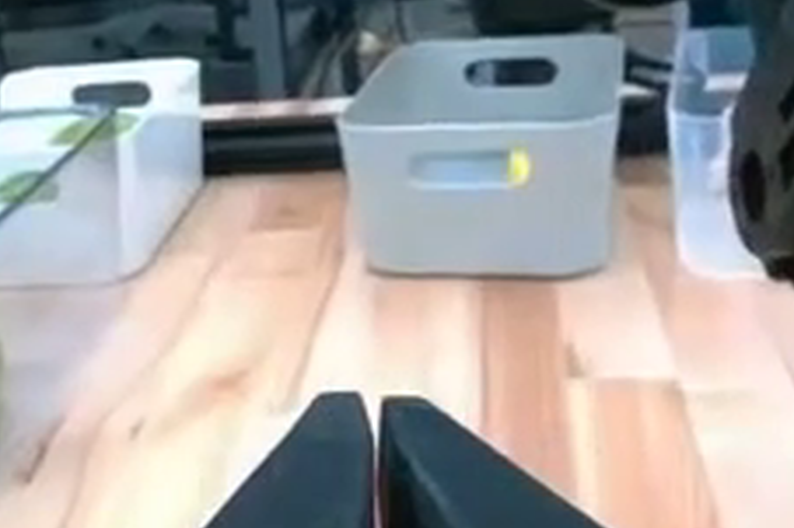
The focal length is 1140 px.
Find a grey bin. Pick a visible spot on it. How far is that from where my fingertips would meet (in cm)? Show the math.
Where the fingertips would meet: pixel (371, 455), depth: about 11.0 cm
Grey bin: pixel (431, 138), depth: about 53.6 cm
Forward = object depth - fingertip depth = 53.6 - 11.0 = 42.6 cm
Right of the fingertips: about 6.8 cm
Down from the fingertips: about -7.5 cm
Straight-line distance = sqrt(forward^2 + right^2 + down^2) = sqrt(42.6^2 + 6.8^2 + (-7.5)^2) = 43.8 cm
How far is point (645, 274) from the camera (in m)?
0.557
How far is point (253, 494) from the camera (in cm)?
8.3
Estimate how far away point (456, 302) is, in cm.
55.0
